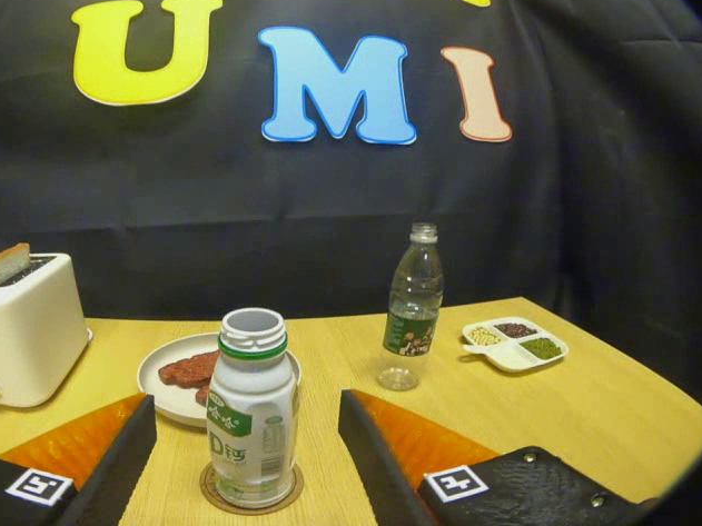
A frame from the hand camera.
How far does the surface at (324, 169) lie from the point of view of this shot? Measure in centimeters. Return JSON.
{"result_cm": 65.6}

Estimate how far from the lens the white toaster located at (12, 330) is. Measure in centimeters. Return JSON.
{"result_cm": 22.9}

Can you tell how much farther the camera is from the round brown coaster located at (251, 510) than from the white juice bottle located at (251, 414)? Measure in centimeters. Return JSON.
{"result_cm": 4.1}

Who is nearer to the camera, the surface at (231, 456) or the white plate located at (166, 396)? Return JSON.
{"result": "surface at (231, 456)"}

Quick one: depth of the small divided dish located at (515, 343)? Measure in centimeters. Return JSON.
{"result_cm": 50.5}

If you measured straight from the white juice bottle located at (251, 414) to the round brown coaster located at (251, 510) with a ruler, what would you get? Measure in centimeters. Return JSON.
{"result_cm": 13.8}

